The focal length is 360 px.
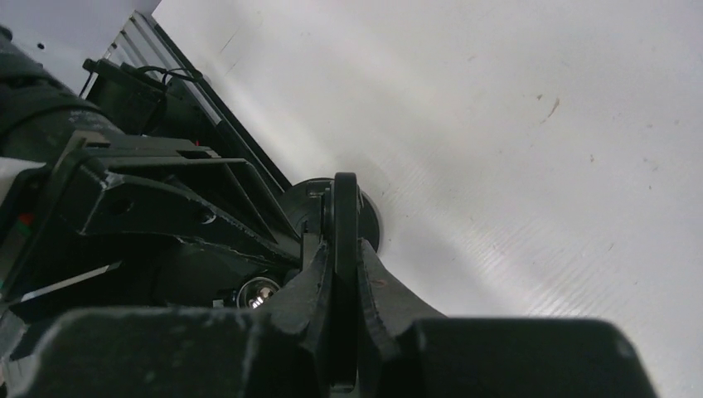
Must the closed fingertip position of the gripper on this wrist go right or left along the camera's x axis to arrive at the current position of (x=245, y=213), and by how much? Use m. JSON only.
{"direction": "left", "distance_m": 0.048}

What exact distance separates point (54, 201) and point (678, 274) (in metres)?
0.37

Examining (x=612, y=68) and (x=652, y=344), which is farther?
(x=612, y=68)

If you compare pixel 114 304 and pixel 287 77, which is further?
pixel 287 77

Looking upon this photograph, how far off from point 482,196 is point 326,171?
0.558ft

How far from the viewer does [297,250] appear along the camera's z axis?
0.626ft

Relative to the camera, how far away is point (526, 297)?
29.6 centimetres

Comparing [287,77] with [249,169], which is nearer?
[249,169]

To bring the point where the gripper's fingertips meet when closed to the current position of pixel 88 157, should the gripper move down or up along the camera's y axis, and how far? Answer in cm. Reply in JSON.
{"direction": "up", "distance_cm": 3.0}

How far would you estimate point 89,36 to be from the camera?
2.108ft

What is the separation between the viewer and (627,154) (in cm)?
28.4

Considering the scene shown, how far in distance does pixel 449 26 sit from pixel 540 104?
0.420 feet

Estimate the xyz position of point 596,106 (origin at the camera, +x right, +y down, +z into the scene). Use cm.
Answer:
(21.7, -7.7, 30.0)

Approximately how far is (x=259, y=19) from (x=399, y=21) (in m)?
0.22

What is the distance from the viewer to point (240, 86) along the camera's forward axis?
49.4 cm

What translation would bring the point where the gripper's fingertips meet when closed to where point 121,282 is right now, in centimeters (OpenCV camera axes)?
(-9.6, 2.0, 0.7)

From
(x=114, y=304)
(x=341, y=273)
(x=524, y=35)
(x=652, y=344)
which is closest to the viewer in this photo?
(x=341, y=273)

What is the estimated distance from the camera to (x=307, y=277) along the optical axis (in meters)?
0.10

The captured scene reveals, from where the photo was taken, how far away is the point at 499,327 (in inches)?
1.28

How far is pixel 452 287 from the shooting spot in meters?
0.32

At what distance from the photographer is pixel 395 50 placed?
396 millimetres

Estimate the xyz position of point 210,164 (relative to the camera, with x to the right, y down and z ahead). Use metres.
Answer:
(-0.062, -0.015, 0.167)

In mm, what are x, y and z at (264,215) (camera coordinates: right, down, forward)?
(-43, 10, 193)

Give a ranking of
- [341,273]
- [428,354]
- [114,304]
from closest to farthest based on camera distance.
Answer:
[428,354]
[341,273]
[114,304]

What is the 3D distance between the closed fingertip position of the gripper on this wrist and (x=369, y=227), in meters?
0.21

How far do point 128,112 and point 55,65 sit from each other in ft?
1.10

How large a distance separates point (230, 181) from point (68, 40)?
0.68m
